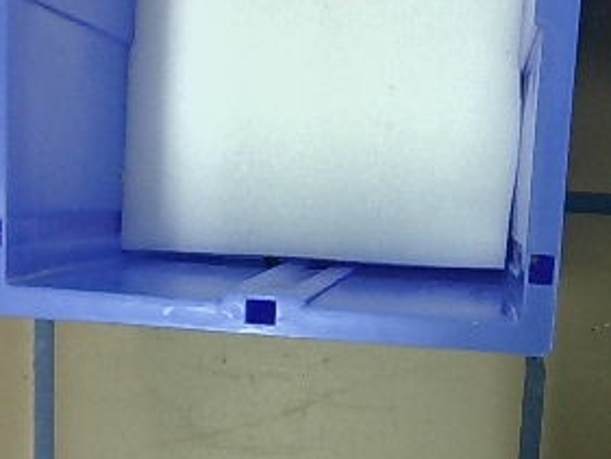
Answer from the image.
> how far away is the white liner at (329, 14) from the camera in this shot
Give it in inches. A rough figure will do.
About 18 in.
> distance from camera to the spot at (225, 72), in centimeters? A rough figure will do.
About 45 cm.
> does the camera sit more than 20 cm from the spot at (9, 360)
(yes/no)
Yes.
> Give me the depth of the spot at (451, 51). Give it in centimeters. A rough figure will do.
About 44 cm.
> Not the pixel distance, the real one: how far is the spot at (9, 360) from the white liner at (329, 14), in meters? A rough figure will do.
About 0.23 m.
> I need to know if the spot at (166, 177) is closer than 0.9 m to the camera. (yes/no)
Yes.
